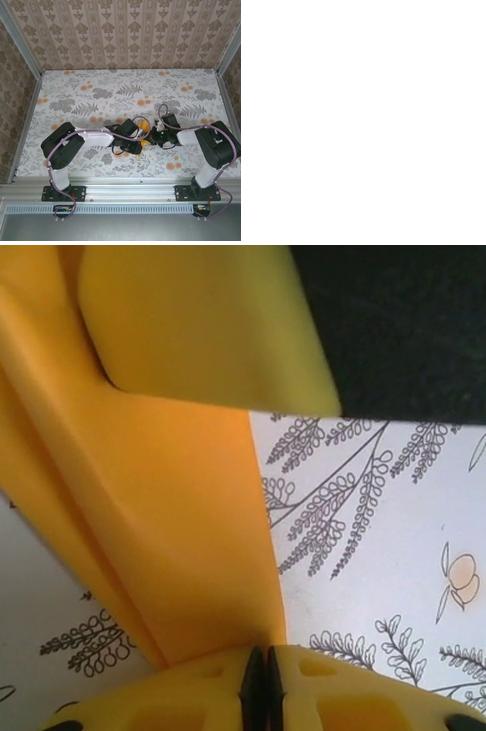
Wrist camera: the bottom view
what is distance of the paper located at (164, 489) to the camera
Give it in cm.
7.9 centimeters
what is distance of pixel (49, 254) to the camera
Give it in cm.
6.6 centimeters
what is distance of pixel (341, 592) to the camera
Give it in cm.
10.2 centimeters
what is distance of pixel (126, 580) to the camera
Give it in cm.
7.9 centimeters
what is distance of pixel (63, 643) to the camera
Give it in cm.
7.7 centimeters
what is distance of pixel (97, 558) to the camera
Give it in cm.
7.7 centimeters
